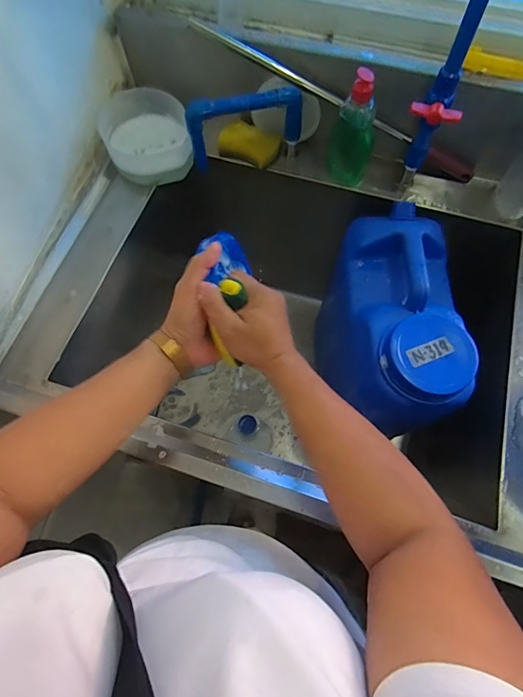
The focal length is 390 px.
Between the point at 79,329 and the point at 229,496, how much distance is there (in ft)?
2.932

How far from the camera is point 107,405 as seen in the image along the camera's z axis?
37.2 centimetres

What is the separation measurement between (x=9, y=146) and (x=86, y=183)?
176mm

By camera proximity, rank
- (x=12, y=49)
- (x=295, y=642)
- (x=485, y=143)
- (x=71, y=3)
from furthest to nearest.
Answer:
(x=485, y=143), (x=71, y=3), (x=12, y=49), (x=295, y=642)

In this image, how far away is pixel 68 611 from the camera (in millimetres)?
212

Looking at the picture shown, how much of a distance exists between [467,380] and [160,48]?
757mm

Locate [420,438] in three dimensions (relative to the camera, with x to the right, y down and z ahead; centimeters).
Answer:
(33.4, 19.0, 82.7)

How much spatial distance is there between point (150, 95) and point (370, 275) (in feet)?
1.572

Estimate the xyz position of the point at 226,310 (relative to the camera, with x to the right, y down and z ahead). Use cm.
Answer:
(-3.5, -3.8, 39.8)

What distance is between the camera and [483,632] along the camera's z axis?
21.7cm

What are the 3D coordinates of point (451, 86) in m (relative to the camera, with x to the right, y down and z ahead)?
(0.247, -0.342, 0.513)

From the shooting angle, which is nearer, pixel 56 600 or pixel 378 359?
pixel 56 600

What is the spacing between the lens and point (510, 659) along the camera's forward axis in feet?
0.691

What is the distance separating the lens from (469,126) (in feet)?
1.939

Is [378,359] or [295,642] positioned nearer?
[295,642]

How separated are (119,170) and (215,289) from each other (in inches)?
16.27

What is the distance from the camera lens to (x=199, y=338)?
16.74 inches

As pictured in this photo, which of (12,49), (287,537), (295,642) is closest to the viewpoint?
(295,642)

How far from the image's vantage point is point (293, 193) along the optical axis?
2.707 feet

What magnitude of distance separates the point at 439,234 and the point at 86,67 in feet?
1.953

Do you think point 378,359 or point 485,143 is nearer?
point 378,359

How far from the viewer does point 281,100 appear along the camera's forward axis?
23.41 inches

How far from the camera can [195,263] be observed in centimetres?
40.4
